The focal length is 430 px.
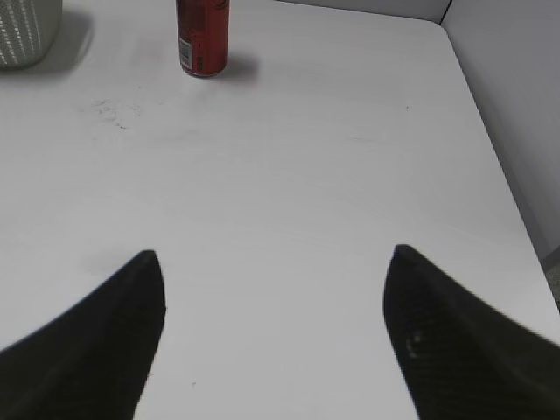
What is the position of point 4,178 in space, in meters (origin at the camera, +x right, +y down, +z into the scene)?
(-0.244, -0.013, 0.381)

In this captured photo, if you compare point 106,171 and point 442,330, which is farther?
point 106,171

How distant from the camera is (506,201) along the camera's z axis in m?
0.45

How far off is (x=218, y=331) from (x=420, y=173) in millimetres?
264

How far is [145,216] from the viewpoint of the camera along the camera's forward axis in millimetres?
376

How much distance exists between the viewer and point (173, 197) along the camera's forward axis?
0.39 m

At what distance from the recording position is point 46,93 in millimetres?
453

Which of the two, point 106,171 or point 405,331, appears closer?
point 405,331

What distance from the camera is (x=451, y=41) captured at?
0.63 m

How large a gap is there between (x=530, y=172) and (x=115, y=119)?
44.8 centimetres

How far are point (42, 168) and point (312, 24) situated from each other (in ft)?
1.30

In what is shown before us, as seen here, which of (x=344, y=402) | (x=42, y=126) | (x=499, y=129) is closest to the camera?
(x=344, y=402)

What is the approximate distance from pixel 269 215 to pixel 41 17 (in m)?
0.31

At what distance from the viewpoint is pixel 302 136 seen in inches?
18.24

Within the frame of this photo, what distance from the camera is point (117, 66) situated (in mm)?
494

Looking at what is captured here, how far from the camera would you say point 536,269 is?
39.9 centimetres

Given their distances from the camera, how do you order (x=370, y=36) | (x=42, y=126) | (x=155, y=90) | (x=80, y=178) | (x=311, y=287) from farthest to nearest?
(x=370, y=36), (x=155, y=90), (x=42, y=126), (x=80, y=178), (x=311, y=287)

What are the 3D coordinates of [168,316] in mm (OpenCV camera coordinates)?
(-85, 92, 324)

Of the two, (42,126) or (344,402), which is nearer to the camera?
(344,402)

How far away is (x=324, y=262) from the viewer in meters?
0.37

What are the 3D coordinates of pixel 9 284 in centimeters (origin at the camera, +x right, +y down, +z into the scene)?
(-20.4, 6.8, 32.4)

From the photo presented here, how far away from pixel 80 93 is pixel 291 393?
366 mm

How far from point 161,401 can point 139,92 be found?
31.8cm
